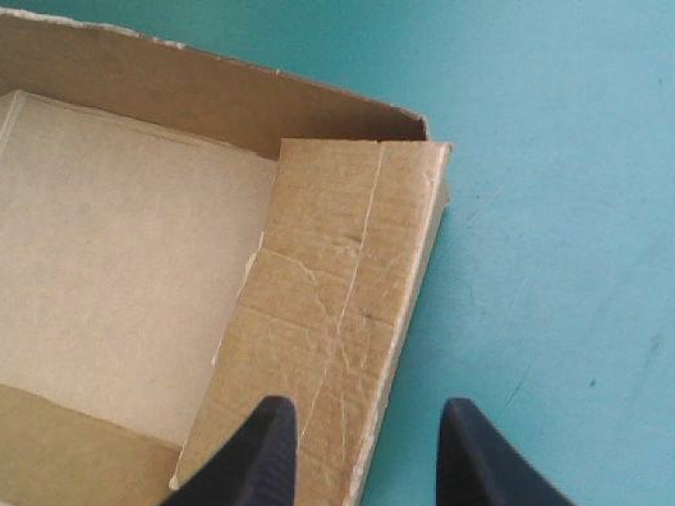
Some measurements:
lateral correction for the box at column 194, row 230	left
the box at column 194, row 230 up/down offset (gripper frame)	3 centimetres down
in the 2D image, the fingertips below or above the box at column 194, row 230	below
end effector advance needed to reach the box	25 centimetres
